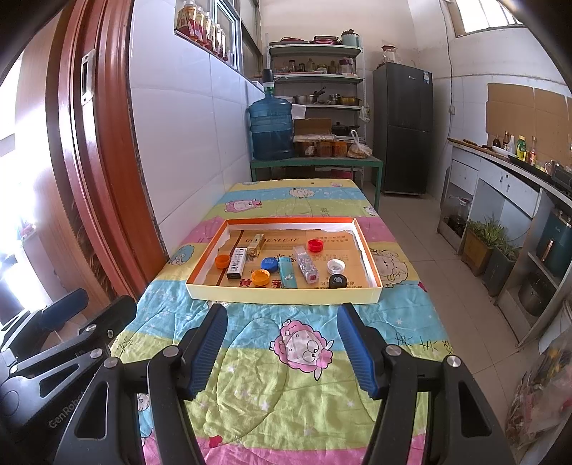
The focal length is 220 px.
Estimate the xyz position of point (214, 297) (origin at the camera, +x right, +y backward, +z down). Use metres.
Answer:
(-0.108, -0.326, 0.074)

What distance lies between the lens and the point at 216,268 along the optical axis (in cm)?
39.7

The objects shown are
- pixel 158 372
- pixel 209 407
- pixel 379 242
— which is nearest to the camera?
pixel 158 372

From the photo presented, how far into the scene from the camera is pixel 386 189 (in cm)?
211.9

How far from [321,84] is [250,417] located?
2.74 metres

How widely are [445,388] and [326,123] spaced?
1.47 m

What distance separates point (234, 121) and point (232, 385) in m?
1.05

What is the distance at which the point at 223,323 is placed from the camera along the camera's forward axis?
0.11 metres

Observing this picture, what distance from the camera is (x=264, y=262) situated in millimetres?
383

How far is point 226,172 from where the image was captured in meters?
0.83

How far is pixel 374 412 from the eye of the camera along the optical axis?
0.17 meters

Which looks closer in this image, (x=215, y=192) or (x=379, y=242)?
(x=379, y=242)

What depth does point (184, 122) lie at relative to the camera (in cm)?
47.4

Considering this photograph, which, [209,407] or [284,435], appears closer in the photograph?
[284,435]

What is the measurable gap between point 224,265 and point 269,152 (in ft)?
3.47

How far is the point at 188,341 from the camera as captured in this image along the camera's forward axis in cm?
8.3

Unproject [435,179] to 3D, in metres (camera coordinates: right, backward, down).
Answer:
(1.720, -1.954, -0.806)

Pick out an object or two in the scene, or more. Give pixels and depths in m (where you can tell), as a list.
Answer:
- dark fridge (402, 129): 1.743 m
- clear glittery lighter (306, 264)
- blue cap (269, 264): 0.379 m
- shallow cardboard box (282, 297): 0.310 m
- red cap (315, 245): 0.433 m
- teal lighter (287, 273): 0.357 m
